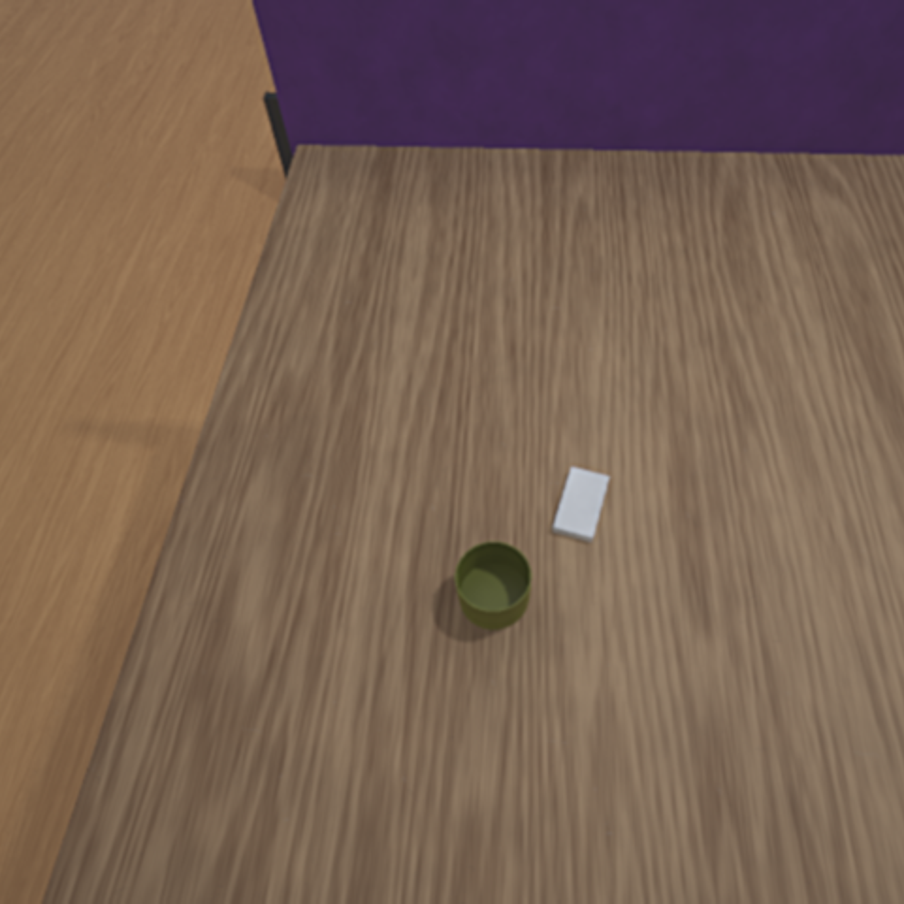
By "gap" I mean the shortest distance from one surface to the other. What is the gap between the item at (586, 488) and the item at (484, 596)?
52 mm.
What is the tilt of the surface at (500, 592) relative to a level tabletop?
0°.
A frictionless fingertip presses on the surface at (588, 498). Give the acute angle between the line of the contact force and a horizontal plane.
90°.
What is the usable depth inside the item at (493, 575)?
37 mm.
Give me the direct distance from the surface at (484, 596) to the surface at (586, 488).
142 mm.
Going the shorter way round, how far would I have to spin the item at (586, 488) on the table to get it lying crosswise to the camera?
71°.
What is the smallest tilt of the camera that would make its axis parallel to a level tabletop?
55°.
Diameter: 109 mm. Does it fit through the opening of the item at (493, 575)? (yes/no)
No.
